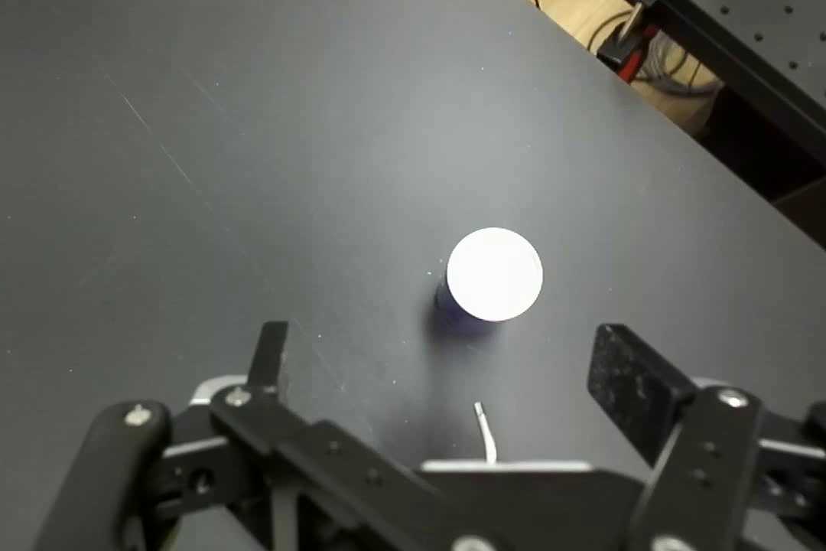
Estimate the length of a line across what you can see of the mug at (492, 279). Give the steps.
Actual span ≈ 5.3 cm
Opposite edges: (447, 262), (537, 297)
Span in the image = √((537 − 447)² + (297 − 262)²) = 97 px
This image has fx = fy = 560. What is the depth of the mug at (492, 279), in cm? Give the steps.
Depth = focal length × actual span / span in the image = 560 × 5.3 / 97 = 30.6 cm
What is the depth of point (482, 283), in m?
0.315
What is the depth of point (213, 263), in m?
0.446
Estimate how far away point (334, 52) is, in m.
0.466
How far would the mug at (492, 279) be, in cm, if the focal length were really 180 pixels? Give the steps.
Depth = focal length × actual span / span in the image = 180 × 5.3 / 97 = 9.8 cm
